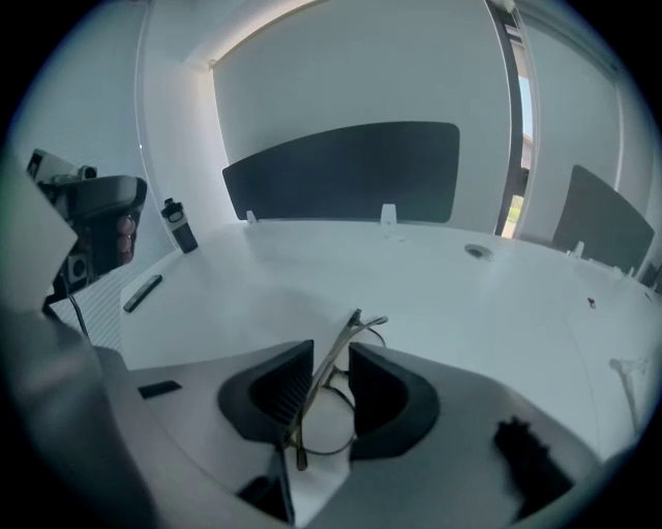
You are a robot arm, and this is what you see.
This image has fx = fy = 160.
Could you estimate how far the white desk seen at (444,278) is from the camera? 8.8 in
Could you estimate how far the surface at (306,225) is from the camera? 19.7 in
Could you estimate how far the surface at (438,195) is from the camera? 12.7 in
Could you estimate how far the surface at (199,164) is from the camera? 23.5 in
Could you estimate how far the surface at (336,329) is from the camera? 7.2 in
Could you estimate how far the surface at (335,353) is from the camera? 6.1 in
